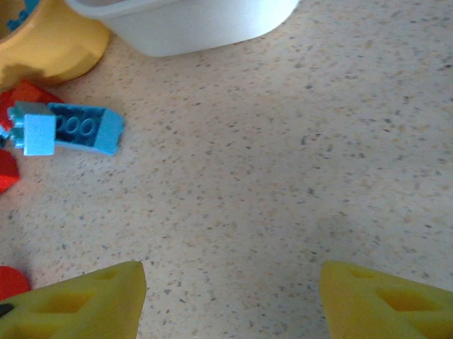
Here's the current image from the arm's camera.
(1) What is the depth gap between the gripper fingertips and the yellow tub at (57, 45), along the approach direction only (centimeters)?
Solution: About 15.8 centimeters.
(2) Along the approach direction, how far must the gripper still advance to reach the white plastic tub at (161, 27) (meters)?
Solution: 0.128 meters from the fingertips.
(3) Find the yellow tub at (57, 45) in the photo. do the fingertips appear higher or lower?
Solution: The fingertips are lower in the photo.
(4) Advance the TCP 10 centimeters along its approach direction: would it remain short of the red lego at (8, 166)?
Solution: Yes.
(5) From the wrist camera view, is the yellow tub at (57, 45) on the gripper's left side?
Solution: Yes.
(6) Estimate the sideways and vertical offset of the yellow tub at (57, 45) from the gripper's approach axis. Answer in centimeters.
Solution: You'd move 13.0 centimeters to the left and 6.7 centimeters up.
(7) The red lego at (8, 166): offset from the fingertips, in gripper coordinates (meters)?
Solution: In the gripper frame, the offset from the fingertips to the red lego at (8, 166) is 0.194 meters to the left, 0.030 meters down and 0.149 meters forward.
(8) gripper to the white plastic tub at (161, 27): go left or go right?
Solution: It's left for the white plastic tub at (161, 27).
